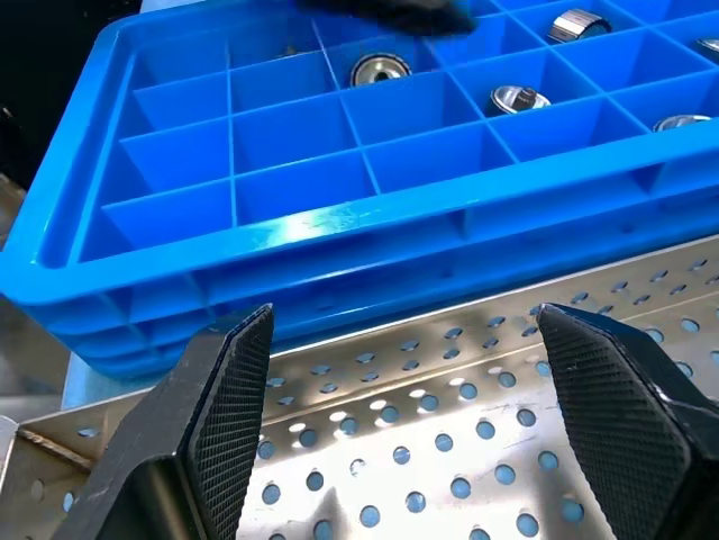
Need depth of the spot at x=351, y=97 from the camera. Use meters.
Approx. 0.209 meters

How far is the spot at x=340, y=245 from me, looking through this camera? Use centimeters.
Approx. 13.6 centimeters

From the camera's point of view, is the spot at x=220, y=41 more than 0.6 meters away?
No

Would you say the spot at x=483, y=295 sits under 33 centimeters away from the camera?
Yes

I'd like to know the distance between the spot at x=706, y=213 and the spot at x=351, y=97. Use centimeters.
Approx. 15.4 centimeters

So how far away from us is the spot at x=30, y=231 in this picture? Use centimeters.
Approx. 13.9 centimeters

